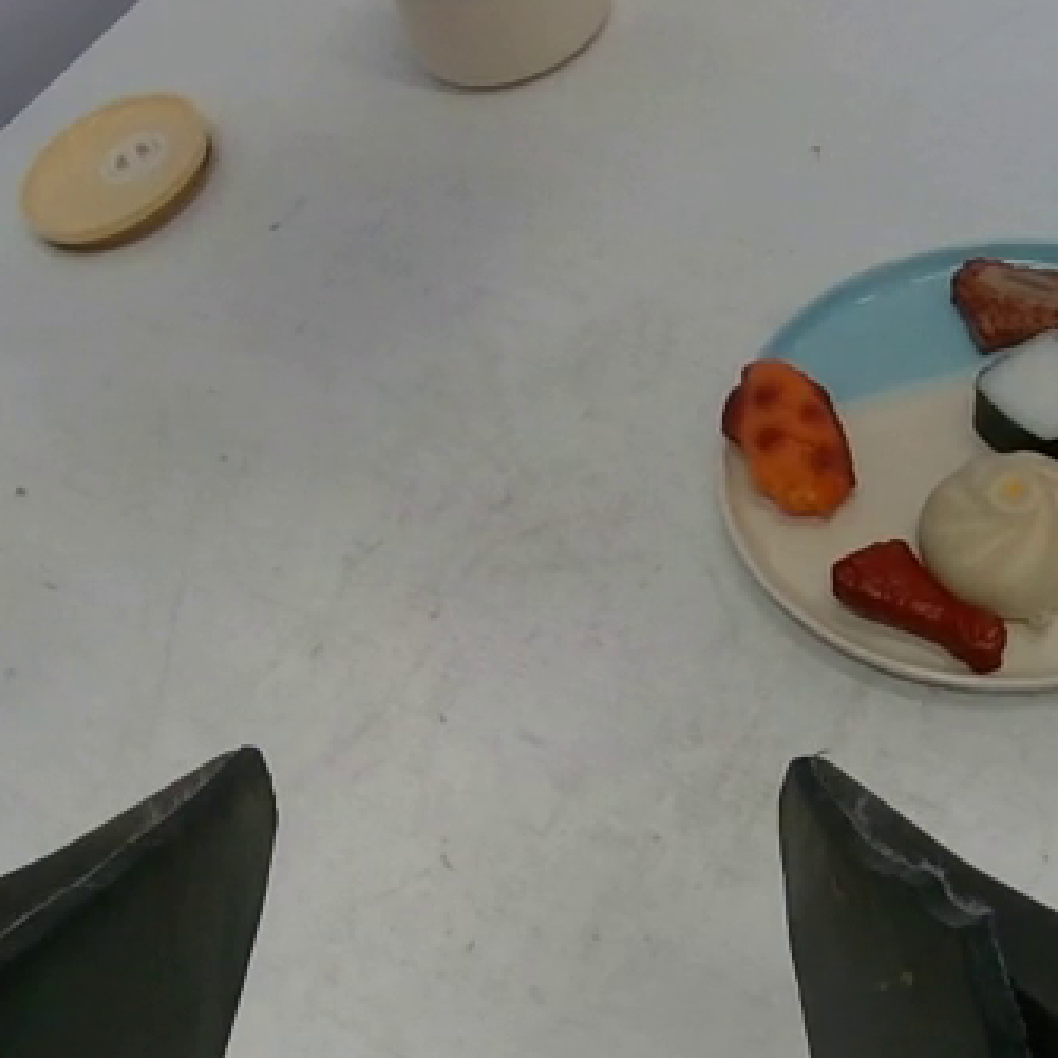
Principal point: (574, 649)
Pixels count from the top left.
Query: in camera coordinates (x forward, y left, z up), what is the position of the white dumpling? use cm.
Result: [40.0, -14.1, 3.9]
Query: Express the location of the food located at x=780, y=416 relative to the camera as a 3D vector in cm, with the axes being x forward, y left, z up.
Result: [46.5, -7.7, 8.7]
